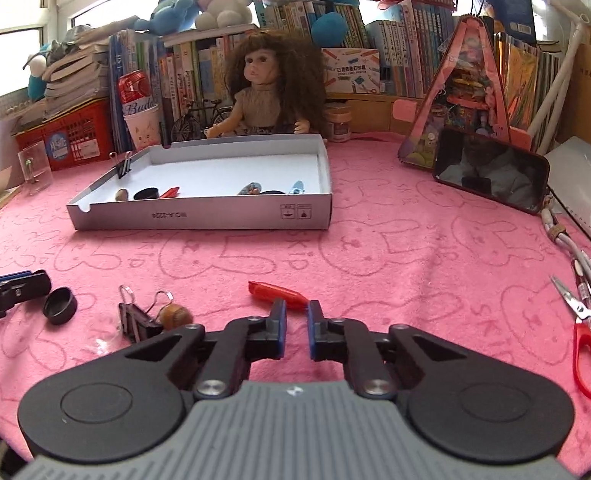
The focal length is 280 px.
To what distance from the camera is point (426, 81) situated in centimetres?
50.4

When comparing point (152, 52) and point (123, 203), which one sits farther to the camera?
point (152, 52)

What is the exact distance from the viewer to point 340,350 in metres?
0.092

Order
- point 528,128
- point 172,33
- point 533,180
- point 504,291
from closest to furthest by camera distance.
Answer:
point 504,291
point 533,180
point 528,128
point 172,33

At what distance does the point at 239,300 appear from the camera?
0.189m

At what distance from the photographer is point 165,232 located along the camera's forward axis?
0.259m

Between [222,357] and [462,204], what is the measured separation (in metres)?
0.326

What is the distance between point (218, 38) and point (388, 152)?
42.5cm

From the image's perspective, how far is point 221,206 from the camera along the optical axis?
9.65 inches

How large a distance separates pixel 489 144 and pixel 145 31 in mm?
729

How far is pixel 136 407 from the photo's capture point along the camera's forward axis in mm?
45

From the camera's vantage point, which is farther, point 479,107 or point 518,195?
point 479,107

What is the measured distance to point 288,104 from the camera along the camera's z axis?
17.44 inches

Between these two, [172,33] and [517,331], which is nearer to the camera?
[517,331]

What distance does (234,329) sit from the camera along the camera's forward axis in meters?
0.090

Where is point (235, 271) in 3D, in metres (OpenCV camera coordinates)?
(-0.046, 0.024, 0.214)

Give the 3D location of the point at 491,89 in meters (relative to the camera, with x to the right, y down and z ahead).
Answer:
(0.267, -0.205, 0.279)

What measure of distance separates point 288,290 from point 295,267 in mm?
36

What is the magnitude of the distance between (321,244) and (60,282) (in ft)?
0.813

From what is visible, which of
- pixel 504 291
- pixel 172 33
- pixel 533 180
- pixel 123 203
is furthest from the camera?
pixel 172 33

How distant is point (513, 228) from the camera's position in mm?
253

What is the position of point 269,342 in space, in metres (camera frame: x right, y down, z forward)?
(-0.009, 0.035, 0.092)

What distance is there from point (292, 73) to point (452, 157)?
28.1 centimetres
